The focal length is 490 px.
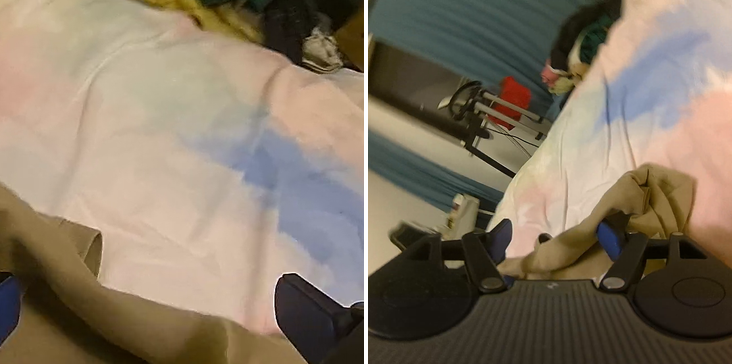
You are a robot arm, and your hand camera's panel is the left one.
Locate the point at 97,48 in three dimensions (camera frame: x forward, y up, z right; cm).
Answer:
(40.3, 11.4, -7.2)

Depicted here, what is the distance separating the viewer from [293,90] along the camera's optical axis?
0.553 m

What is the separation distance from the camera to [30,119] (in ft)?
1.007

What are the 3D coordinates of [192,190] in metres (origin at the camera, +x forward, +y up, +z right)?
(0.346, -0.007, 0.007)

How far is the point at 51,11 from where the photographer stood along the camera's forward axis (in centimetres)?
40.4

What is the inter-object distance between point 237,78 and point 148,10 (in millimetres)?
119

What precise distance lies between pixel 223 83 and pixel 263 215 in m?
0.163

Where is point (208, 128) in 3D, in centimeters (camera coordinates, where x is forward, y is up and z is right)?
(41.3, 4.5, 2.3)

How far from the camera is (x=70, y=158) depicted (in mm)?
304

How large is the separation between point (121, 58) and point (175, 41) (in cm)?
9.4

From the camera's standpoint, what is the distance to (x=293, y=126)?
1.647ft

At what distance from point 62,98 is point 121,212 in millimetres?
101

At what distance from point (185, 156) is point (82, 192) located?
106mm

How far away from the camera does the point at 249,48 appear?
1.858ft

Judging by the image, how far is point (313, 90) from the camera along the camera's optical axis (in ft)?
1.890

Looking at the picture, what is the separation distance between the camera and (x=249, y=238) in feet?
1.133

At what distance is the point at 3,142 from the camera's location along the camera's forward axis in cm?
28.0

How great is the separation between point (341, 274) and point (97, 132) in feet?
0.723
